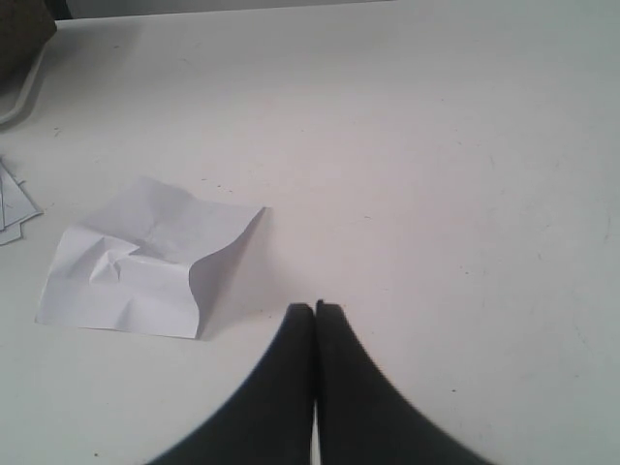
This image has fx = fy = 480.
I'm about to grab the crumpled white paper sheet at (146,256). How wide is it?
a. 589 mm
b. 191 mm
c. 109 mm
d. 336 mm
c
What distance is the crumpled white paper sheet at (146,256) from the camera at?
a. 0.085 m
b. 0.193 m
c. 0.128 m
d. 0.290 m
d
